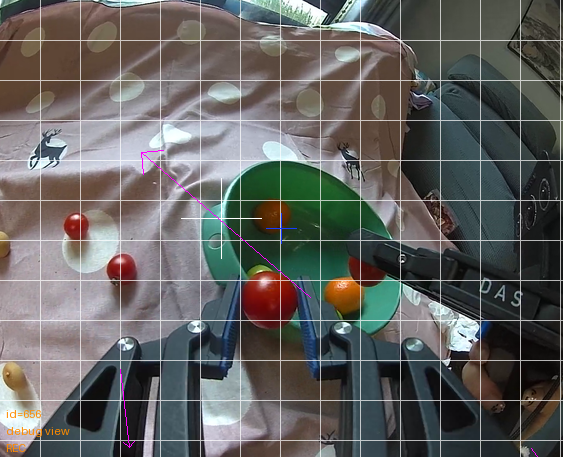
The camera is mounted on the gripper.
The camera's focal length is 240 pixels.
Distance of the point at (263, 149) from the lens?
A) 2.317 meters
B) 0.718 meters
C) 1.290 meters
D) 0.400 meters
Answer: D)
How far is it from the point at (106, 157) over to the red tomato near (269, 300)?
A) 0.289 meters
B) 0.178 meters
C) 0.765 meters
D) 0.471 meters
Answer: A)
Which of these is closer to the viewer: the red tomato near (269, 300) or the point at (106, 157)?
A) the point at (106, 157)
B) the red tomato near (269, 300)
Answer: B)
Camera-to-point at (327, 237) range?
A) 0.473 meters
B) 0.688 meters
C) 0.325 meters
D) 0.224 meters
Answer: C)
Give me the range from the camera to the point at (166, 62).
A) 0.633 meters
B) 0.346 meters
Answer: B)
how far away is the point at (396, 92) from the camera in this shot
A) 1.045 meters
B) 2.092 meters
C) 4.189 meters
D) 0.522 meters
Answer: D)
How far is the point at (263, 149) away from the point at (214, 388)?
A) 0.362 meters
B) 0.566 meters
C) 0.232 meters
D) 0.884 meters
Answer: A)
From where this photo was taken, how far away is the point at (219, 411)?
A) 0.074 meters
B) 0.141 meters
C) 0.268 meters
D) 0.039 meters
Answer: B)
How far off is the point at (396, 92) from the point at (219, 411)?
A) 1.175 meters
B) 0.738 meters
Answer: B)
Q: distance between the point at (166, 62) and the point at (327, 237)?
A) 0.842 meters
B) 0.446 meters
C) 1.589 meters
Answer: B)
